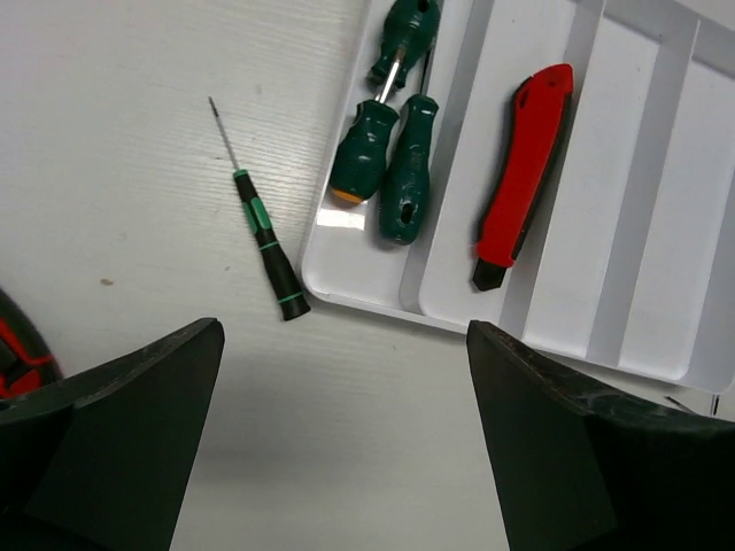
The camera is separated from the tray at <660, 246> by 359 mm.
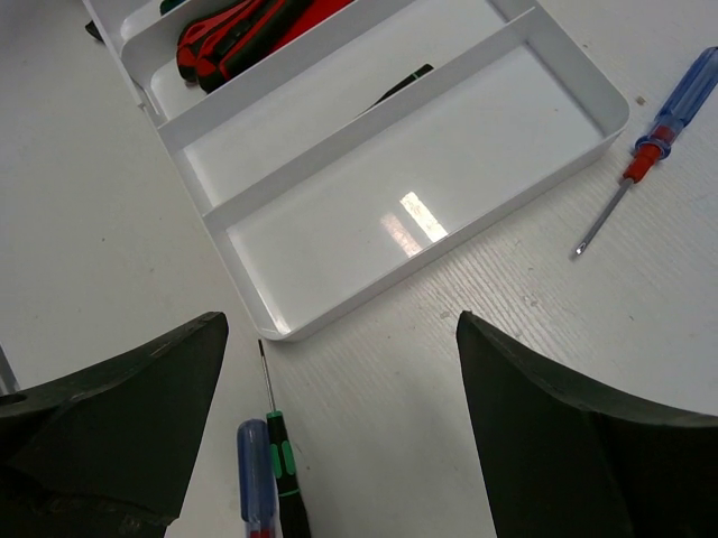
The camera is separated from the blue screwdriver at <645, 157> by 272 mm.
